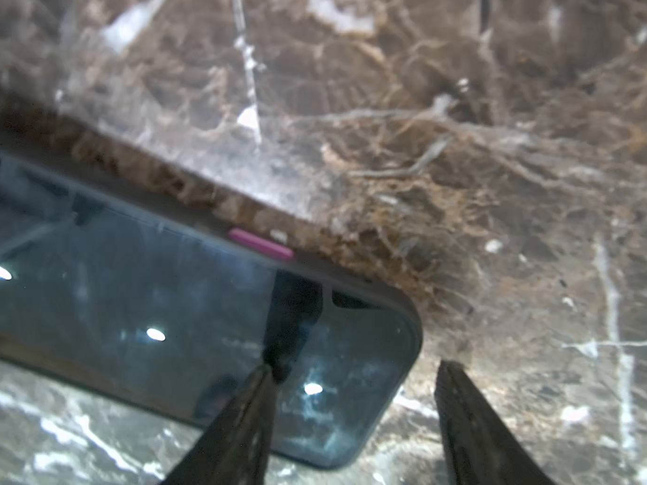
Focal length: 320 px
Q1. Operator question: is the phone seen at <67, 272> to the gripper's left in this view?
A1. Yes

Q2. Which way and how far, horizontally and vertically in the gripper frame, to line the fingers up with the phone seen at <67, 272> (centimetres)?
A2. It's 8.1 cm left and 3.1 cm up in the gripper's frame.

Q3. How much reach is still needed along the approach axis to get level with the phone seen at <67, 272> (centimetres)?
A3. The phone seen at <67, 272>: 1.0 cm.

